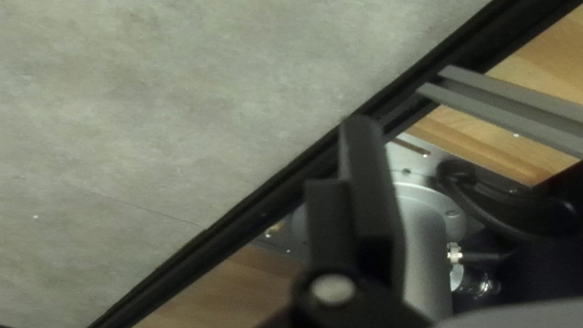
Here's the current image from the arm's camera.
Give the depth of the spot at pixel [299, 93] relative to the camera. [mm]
440 millimetres
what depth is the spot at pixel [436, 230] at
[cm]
53.2 centimetres
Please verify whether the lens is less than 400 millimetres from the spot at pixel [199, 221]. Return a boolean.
False
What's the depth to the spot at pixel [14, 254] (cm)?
65.3 centimetres
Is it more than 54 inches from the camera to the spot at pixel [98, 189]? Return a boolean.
False
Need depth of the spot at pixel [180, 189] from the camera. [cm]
54.0 centimetres
